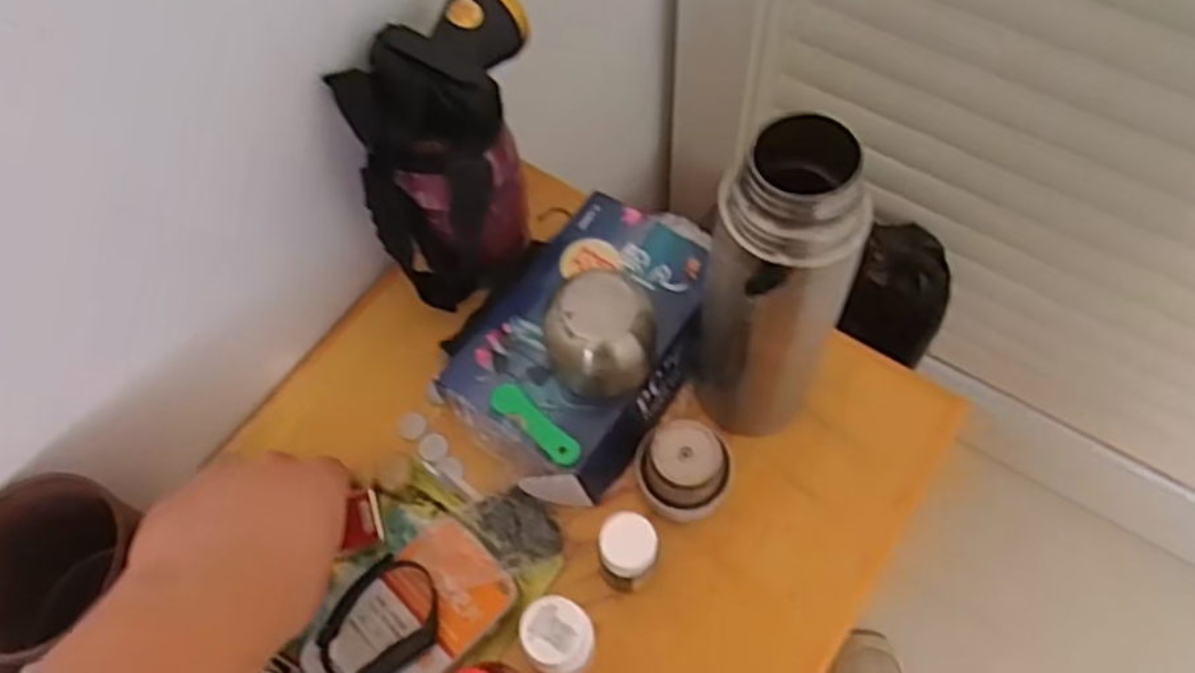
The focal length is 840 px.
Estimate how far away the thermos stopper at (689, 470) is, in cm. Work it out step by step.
Endpoints: (684, 419), (684, 522)
Actual span ~ 5.7 cm
Span in the image = 522 - 419 = 103 px
Depth = focal length * actual span / span in the image = 840 * 5.7 / 103 = 46.5 cm
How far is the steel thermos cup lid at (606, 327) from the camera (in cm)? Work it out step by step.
Endpoints: (595, 268), (595, 401)
Actual span ~ 7.3 cm
Span in the image = 401 - 268 = 133 px
Depth = focal length * actual span / span in the image = 840 * 7.3 / 133 = 46.1 cm
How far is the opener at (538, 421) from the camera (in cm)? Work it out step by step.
Endpoints: (494, 388), (577, 460)
Actual span ~ 6.0 cm
Span in the image = sqrt((577 - 494)**2 + (460 - 388)**2) = 110 px
Depth = focal length * actual span / span in the image = 840 * 6.0 / 110 = 45.8 cm
